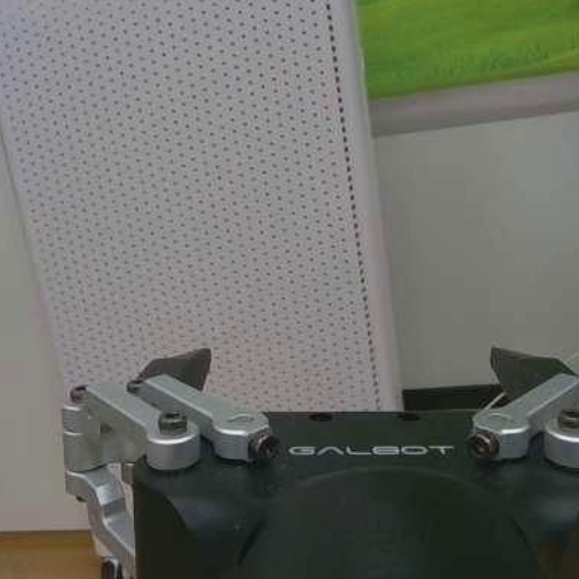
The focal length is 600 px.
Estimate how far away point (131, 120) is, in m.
0.856
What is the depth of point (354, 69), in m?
0.816
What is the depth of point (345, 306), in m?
0.879
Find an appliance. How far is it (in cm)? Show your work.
Position in the image: (181, 152)
Endpoints: (17, 197), (370, 147)
Size in the image = √((370 − 17)² + (197 − 147)²) = 357 px
Actual size ≈ 53.9 cm
Distance = focal length × actual size / size in the image = 600 × 53.9 / 357 = 90.6 cm
